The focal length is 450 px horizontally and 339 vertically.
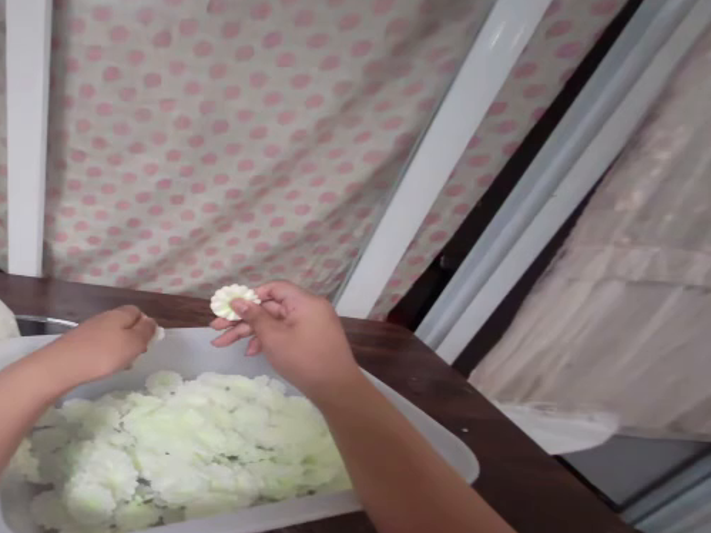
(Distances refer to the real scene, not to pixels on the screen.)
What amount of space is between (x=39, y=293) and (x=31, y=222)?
0.578ft

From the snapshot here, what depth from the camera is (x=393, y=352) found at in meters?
0.808

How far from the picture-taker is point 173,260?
0.802m

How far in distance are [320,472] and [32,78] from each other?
2.366 feet

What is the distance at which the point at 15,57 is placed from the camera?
529 mm

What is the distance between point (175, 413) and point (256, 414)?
0.268ft

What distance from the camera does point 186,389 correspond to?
420 millimetres

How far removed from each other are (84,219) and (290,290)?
1.927 ft

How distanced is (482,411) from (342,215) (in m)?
0.455

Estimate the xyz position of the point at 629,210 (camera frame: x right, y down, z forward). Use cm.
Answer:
(33.6, -8.8, 84.5)

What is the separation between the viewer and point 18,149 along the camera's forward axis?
1.858 feet

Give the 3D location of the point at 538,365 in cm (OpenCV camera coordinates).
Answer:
(30.3, 24.3, 98.7)

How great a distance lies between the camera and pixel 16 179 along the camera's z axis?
58.1cm

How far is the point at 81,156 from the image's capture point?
671 millimetres

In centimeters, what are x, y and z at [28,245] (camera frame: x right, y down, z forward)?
(-51.8, -6.3, 63.1)

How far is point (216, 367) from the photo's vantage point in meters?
0.474

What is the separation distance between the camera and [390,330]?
0.923 metres
